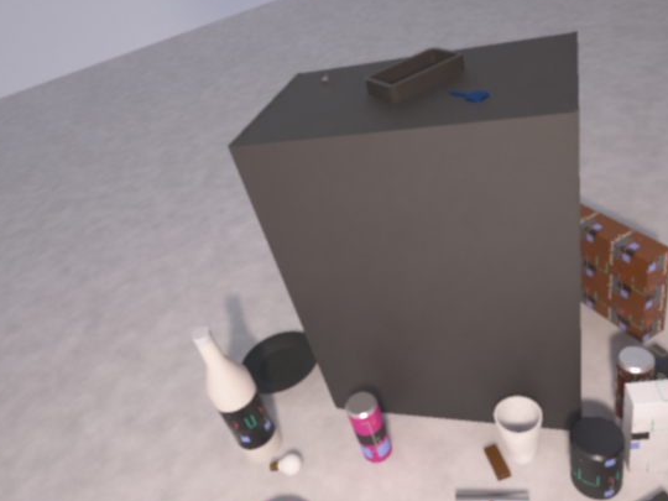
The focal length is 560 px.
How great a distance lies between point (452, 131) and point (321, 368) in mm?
534

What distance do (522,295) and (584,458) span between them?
0.245 metres

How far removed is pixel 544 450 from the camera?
89.0 cm

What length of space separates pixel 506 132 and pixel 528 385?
0.440 m

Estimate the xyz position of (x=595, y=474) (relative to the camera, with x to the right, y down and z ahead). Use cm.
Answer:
(37.1, 31.7, 76.5)

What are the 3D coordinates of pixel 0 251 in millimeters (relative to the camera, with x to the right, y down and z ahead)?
(-1222, 5, 2102)

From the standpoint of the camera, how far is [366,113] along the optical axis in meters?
0.739

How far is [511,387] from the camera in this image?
0.886m

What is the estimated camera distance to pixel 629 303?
990mm

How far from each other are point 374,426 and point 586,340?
0.459 m

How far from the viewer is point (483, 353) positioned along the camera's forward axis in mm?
858

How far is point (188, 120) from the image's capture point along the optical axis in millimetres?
2789

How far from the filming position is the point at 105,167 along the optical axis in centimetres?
254.7

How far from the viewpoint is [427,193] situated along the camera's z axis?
711 mm

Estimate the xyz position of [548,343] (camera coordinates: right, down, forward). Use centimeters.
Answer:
(31.6, 13.6, 80.2)

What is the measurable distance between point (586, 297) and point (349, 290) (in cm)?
54.3

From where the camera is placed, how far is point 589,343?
3.410ft
